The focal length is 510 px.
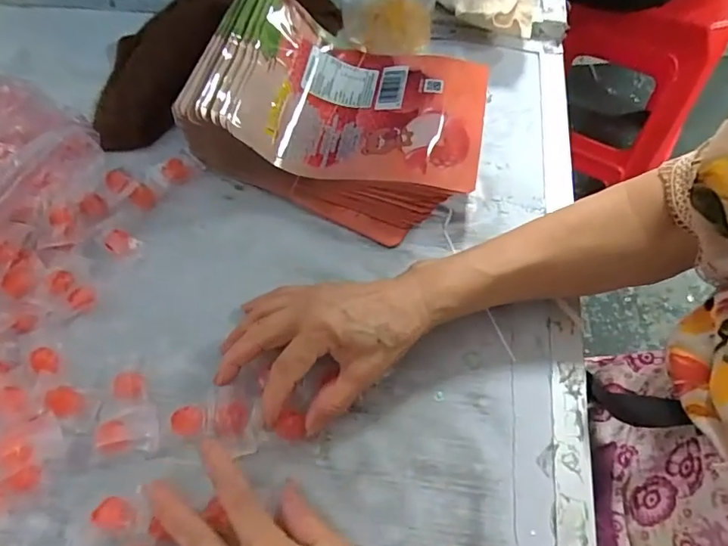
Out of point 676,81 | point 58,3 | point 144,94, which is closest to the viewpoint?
point 144,94

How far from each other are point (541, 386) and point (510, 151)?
223 millimetres

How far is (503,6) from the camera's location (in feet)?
1.75

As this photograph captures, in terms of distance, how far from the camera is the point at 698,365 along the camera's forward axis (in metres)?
0.30

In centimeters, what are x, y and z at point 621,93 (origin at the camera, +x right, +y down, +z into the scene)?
(70.0, -48.8, 137.5)

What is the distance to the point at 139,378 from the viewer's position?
38.0 centimetres

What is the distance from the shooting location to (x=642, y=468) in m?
0.33

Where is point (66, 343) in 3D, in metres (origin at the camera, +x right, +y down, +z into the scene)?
(-0.231, 0.055, 0.394)

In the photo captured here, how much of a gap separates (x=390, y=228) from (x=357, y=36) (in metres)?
0.23

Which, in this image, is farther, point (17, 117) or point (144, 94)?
point (144, 94)

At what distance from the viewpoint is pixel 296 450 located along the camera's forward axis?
1.159ft

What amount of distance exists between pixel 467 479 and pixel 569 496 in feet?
0.22

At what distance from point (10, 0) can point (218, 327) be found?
1.658 ft

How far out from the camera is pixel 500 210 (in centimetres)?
44.7

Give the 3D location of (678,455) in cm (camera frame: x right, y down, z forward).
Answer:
(19.5, 11.3, 31.3)

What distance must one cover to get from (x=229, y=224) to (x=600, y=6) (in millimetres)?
750

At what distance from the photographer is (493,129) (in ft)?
1.62

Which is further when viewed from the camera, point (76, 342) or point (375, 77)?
point (375, 77)

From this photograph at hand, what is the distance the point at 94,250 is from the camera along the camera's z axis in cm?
43.1

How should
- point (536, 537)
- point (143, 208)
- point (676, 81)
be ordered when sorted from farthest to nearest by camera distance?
point (676, 81)
point (143, 208)
point (536, 537)

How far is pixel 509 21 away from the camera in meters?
0.51

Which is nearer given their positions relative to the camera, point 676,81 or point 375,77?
point 375,77

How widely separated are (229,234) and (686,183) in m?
0.34
